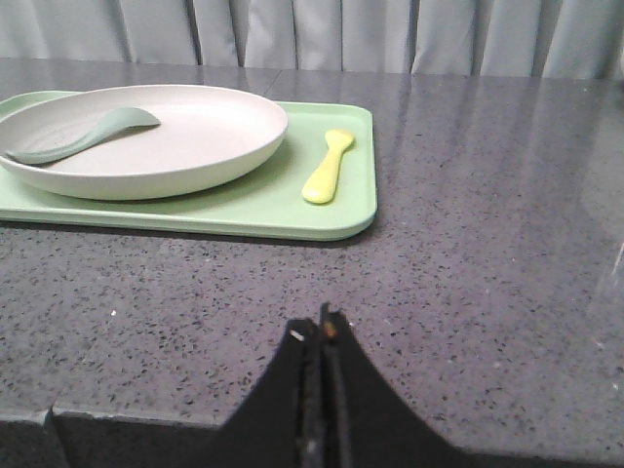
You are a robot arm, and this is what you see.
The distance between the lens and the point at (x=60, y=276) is 26.0 cm.
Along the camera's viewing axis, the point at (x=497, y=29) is 68.5 cm out.
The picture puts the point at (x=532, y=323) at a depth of 23.2 cm.
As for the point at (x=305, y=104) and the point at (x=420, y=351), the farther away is the point at (x=305, y=104).
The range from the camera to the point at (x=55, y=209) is 32.3 cm.
